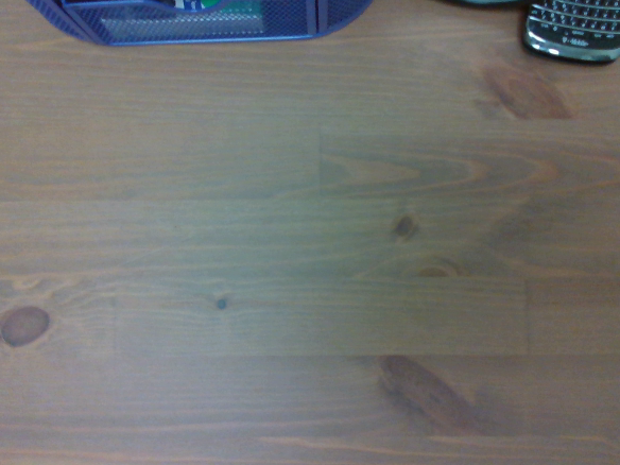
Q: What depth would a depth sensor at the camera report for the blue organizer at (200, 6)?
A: About 33.5 centimeters.
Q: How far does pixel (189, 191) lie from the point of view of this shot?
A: About 36.7 centimeters.
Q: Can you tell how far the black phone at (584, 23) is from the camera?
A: About 35.6 centimeters.
